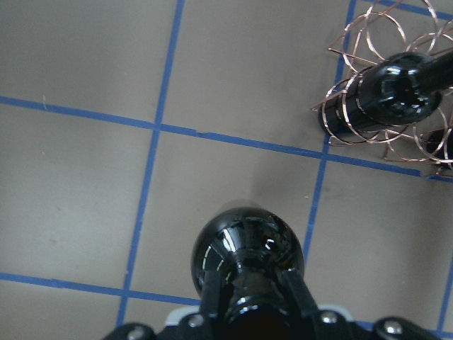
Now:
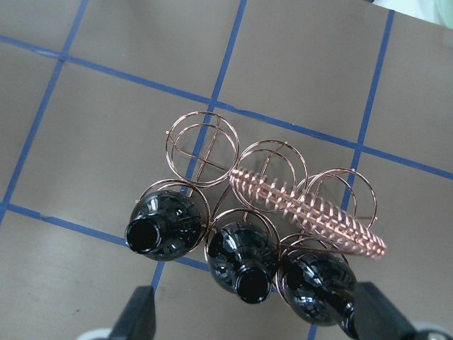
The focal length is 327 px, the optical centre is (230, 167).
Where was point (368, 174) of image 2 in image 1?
out of view
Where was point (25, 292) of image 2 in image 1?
[195, 209]
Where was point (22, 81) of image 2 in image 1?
out of view
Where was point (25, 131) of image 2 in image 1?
[164, 45]
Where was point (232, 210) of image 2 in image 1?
hidden
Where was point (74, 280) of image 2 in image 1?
[242, 191]
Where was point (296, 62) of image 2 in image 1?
out of view
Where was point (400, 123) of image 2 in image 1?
out of view
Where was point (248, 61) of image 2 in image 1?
out of view
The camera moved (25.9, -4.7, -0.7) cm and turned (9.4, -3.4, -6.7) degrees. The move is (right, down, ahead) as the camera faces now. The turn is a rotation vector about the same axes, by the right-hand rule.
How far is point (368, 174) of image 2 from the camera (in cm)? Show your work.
In image 1: out of view, so can't triangulate
Depth by eye ~ 50.1 cm
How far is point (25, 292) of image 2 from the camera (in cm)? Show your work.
In image 1: (195, 209)
Lens distortion: small
Without the rotation = (195, 209) rotated by (-9.4, 3.4, 6.7) degrees = (206, 261)
Parallax in x = 206 - 25 = 181 px
Pixels from centre = 206 - 230 = -24 px
Depth = (focal length * move right - pixels from centre * move ahead) / parallax = (327 * 25.9 - (-24) * (-0.7)) / 181 = (8469.3 - 16.8) / 181 = 8452.5 / 181 = 46.7 cm
